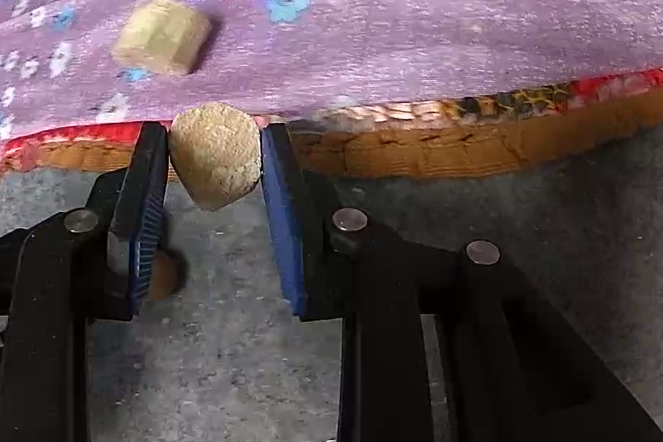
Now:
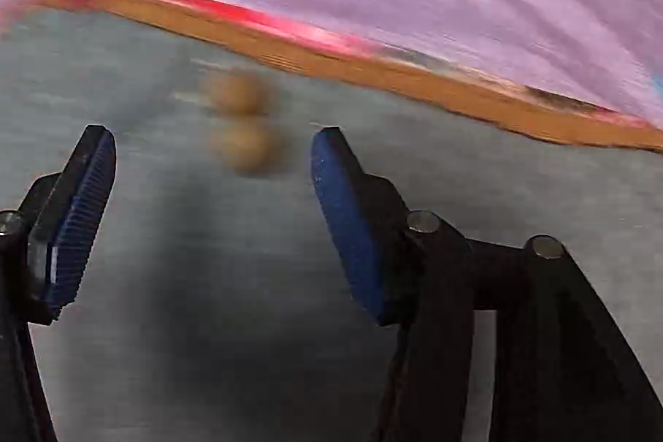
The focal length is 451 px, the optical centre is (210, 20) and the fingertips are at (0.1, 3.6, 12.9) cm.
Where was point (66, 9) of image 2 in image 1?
[19, 170]
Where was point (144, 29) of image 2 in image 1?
[68, 173]
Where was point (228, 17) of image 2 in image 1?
[125, 138]
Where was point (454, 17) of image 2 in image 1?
[359, 34]
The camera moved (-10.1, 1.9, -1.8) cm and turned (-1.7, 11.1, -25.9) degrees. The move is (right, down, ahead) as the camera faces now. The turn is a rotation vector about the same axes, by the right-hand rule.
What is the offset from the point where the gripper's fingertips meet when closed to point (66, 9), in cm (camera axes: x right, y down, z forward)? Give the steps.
Match in image 1: (19, 170)
Lens distortion: too large to triangulate
Estimated depth ≈ 22.3 cm
Right of the camera ≈ -7.4 cm
Down from the camera ≈ -0.5 cm
From the fingertips = (right, down, depth) − fingertips = (-7.4, -0.5, 22.3) − (0.1, 3.6, 12.9) = (-7.5, -4.1, 9.4) cm
Would closing now pinch that exact spot? no
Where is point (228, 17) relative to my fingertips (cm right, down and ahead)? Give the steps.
Match in image 1: (125, 138)
Lens distortion: small
With the camera's turn undone = (125, 138) rotated by (1.7, -11.1, 25.9) degrees = (-10, 60)
Shift in x = -10 − 228 = -238 px
Pixels from centre = -10 − 210 = -220 px
Depth = (focal length × move right − pixels from centre × move ahead) ÷ shift = (451 × (-10.1) − (-220) × (-1.8)) ÷ (-238) = (-4555.1 − 396) ÷ (-238) = -4951.1 ÷ (-238) = 20.8 cm
Right of the camera = (x − centre x) × depth ÷ focal length = (228 − 210) × 20.8 ÷ 451 = 0.8 cm
Down from the camera = (y − centre y) × depth ÷ focal length = (17 − 20) × 20.8 ÷ 451 = -0.1 cm
From the fingertips = (right, down, depth) − fingertips = (0.8, -0.1, 20.8) − (0.1, 3.6, 12.9) = (0.7, -3.7, 7.9) cm
Would closing now pinch that exact spot? no
